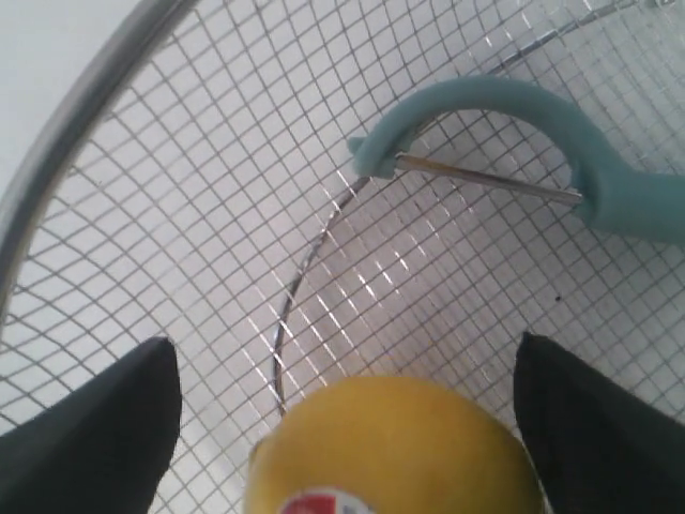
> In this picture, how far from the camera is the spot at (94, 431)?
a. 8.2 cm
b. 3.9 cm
a
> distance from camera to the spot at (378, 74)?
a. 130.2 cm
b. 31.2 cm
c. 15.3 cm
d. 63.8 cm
c
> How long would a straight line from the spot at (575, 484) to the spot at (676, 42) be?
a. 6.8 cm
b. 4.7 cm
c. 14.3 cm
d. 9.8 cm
c
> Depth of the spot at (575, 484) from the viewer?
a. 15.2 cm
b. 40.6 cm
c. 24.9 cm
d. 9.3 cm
d
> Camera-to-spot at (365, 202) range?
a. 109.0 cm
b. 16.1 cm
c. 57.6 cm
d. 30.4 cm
b
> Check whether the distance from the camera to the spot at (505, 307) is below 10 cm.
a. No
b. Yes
a
